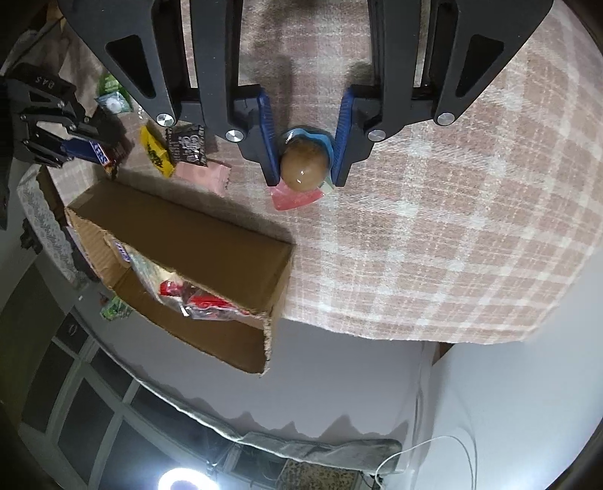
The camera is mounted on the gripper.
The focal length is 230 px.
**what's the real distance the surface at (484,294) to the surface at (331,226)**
0.144 metres.

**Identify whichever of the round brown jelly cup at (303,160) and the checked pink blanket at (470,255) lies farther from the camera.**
The checked pink blanket.

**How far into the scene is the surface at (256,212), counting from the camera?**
0.160 metres.

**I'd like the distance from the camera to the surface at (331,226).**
0.151 metres.

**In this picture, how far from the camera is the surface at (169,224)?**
0.156 metres.

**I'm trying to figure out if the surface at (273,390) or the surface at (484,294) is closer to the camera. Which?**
The surface at (484,294).

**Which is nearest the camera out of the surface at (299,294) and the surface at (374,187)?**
The surface at (374,187).

